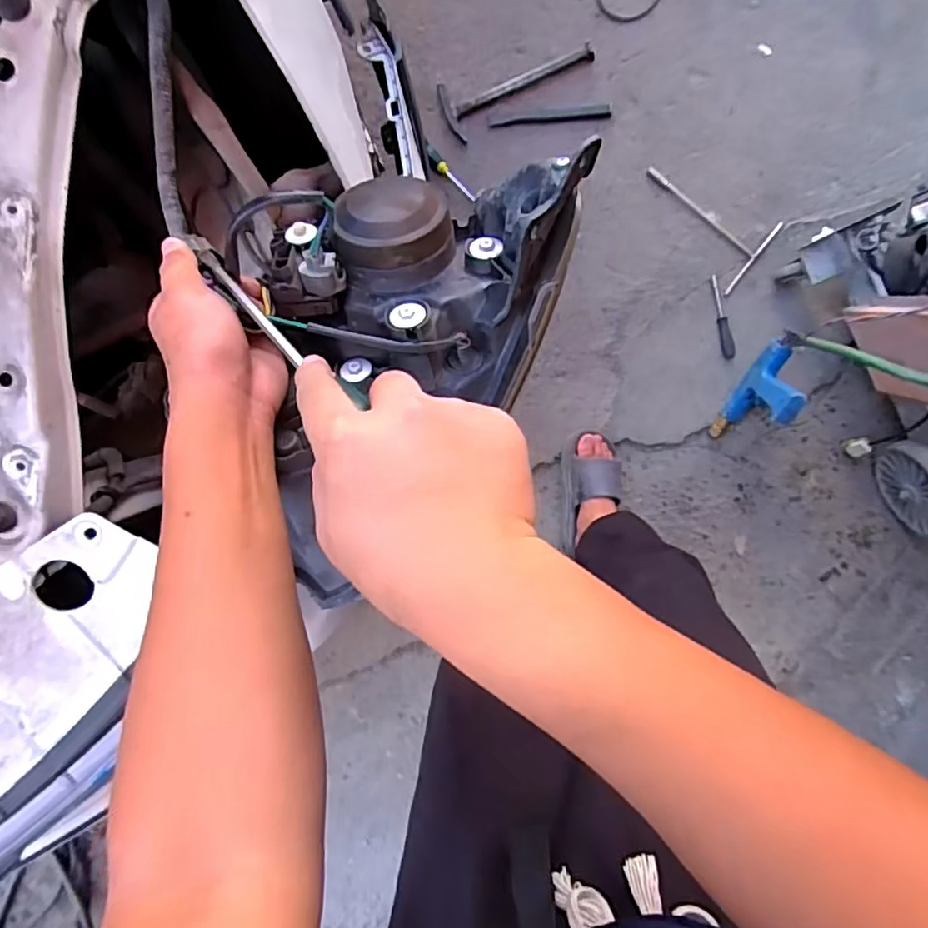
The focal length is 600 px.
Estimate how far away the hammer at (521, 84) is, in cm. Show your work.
Edges: (438, 100), (595, 55)
Actual size across the line of sight ~ 33.0 cm
Size in the image = sqrt((595 - 438)**2 + (100 - 55)**2) = 163 px
Distance = focal length * actual size / size in the image = 600 * 33.0 / 163 = 121.5 cm
